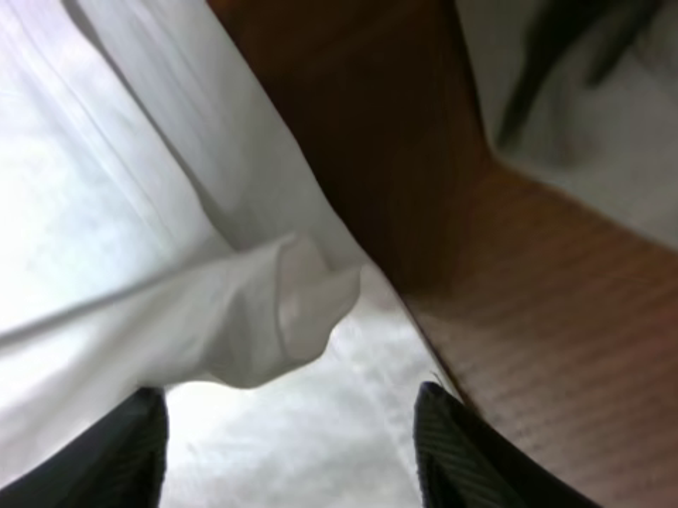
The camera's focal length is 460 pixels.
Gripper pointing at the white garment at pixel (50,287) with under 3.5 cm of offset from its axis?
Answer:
no
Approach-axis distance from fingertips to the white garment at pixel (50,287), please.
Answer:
Roughly 47 mm ahead of the tips.
